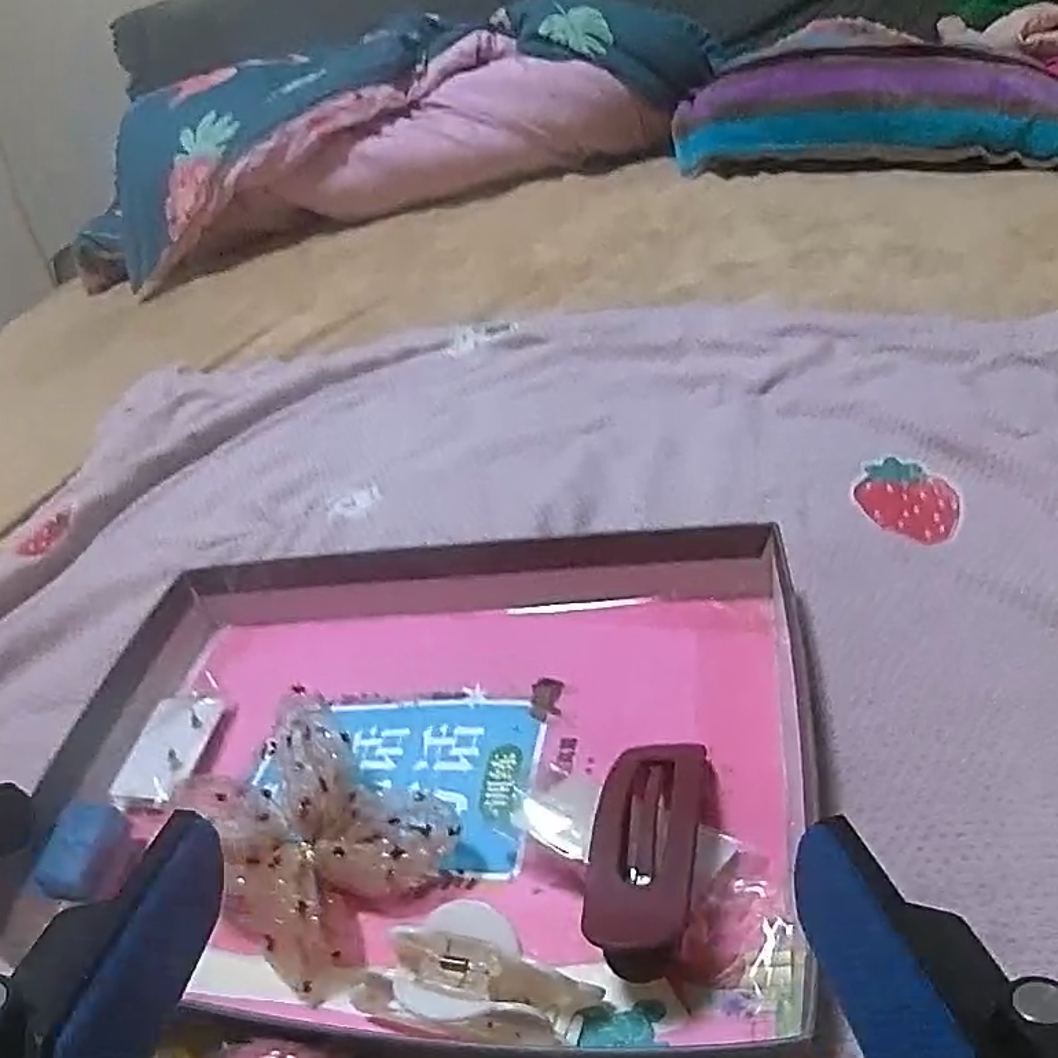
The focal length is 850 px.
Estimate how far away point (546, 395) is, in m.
0.555
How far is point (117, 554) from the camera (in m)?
0.522
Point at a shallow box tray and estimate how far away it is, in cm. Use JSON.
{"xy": [491, 561], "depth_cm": 39.2}
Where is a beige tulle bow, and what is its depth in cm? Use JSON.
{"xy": [329, 844], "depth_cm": 28.7}
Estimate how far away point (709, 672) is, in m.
0.343
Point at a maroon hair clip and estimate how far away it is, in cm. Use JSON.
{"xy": [645, 836], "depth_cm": 25.1}
